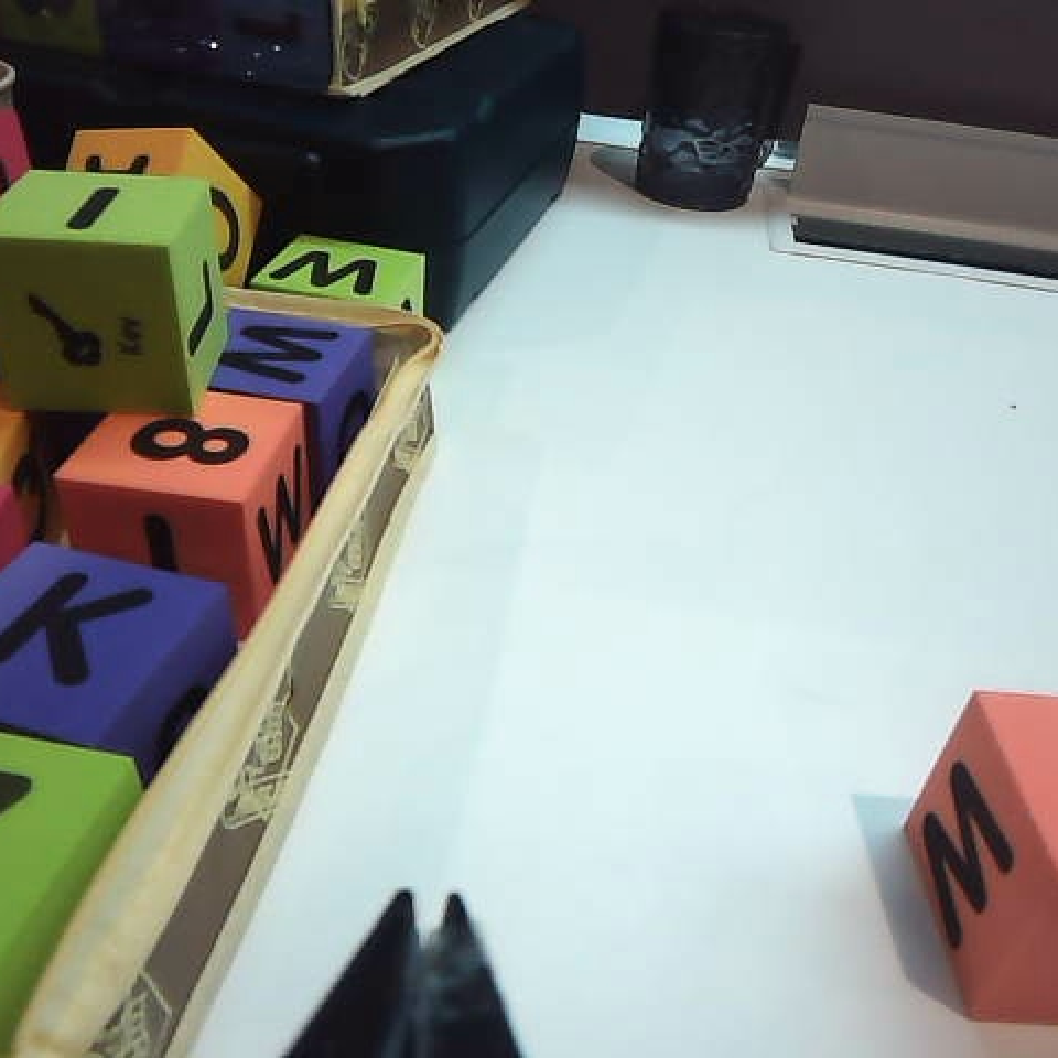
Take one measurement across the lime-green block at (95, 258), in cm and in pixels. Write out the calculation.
Real span ≈ 6.5 cm
Endpoints: (95, 173), (95, 408)
Span in the image = 408 − 173 = 235 px
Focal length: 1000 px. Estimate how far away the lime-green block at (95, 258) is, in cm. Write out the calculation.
Distance = focal length × real span / span in the image = 1000 × 6.5 / 235 = 27.7 cm
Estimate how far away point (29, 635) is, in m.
0.208
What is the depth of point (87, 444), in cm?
26.5
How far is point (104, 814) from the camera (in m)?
0.175
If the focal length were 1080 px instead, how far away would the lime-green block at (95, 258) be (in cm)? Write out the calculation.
Distance = focal length × real span / span in the image = 1080 × 6.5 / 235 = 29.9 cm
